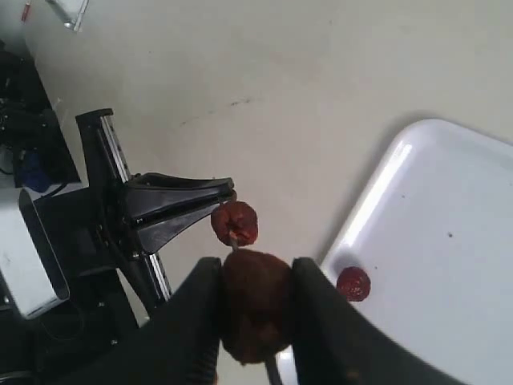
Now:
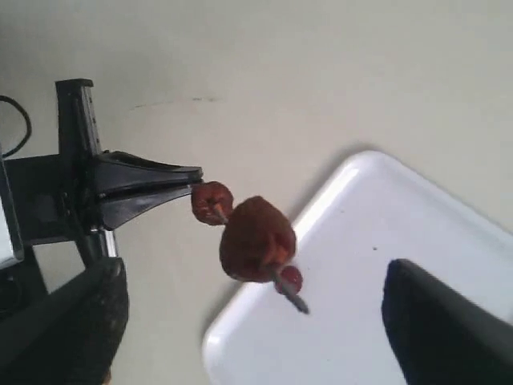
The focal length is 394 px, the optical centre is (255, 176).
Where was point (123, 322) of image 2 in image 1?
on the gripper
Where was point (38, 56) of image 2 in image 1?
[99, 94]
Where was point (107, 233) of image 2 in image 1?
[150, 256]
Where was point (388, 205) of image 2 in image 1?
[457, 181]
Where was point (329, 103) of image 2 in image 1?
[369, 75]
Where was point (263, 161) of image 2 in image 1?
[308, 154]
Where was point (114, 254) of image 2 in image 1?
[162, 276]
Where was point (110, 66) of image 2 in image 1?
[156, 88]
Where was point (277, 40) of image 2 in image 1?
[305, 21]
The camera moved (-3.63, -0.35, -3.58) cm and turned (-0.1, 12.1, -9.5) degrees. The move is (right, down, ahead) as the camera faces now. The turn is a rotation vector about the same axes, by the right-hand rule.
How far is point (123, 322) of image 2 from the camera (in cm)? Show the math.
Same point in image 1: it moves with the camera, so can't triangulate
Depth by eye: about 11.6 cm
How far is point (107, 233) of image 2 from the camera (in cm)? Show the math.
Same point in image 1: (150, 256)
Lens distortion: small
Without the rotation = (150, 256) rotated by (0.1, -12.1, 9.5) degrees = (41, 235)
Disparity in x = 41 - 107 = -66 px
Pixels from centre = 41 - 255 = -214 px
Depth = (focal length * move right - pixels from centre * move ahead) / disparity = (394 * (-3.63) - (-214) * (-3.58)) / (-66) = (-1430.22 - 766.12) / (-66) = -2196.34 / (-66) = 33.3 cm
